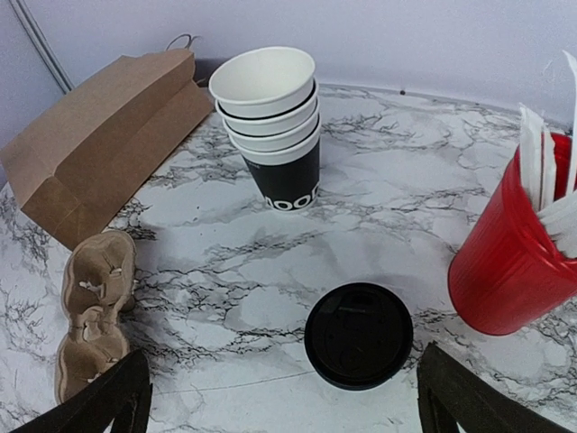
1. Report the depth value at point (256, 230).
0.343 metres or so.
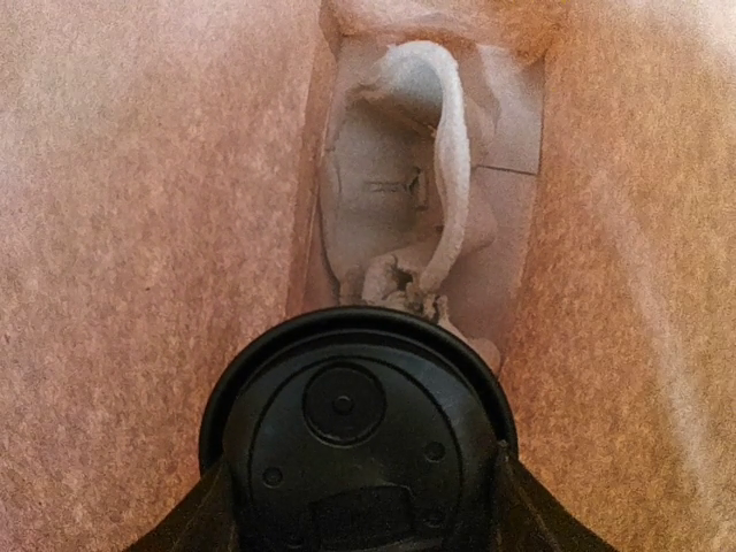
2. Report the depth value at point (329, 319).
0.089 metres or so.
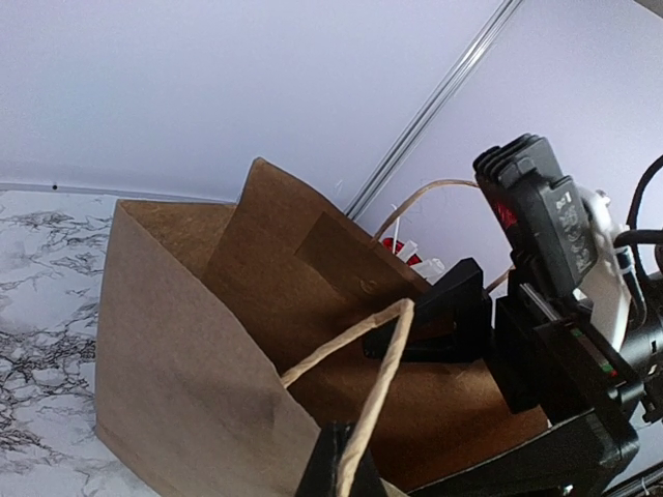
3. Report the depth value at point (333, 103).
0.692 metres or so.
